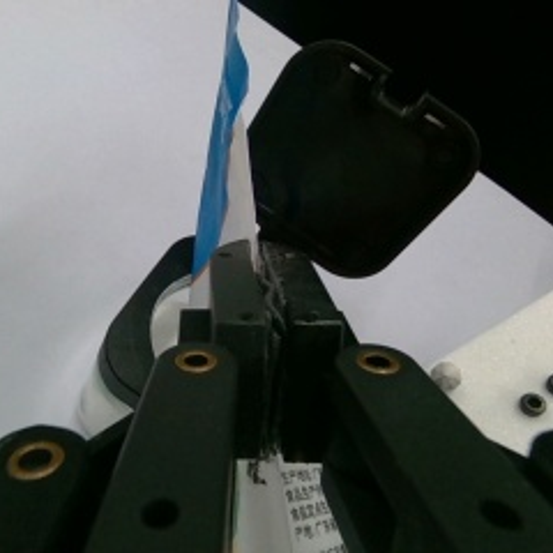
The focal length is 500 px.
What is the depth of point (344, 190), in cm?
18.1
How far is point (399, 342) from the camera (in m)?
0.318
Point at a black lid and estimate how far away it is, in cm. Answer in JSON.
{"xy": [365, 162], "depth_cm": 17.3}
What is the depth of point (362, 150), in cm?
17.2
